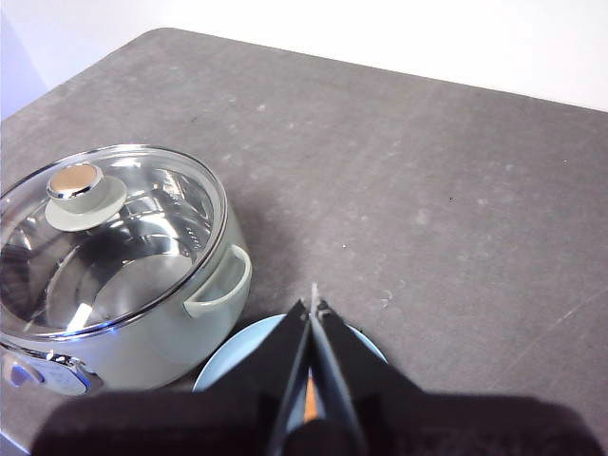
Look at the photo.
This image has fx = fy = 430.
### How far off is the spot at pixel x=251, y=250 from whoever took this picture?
21.5 inches.

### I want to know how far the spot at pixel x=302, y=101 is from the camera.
30.0 inches.

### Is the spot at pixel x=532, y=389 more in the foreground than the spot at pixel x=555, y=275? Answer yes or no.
Yes.

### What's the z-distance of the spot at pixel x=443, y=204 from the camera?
22.5 inches.

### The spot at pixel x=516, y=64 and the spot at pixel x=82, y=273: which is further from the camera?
The spot at pixel x=516, y=64.

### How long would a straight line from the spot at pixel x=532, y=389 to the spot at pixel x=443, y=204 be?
9.8 inches.

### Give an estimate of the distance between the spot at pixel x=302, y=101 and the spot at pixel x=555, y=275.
19.2 inches.

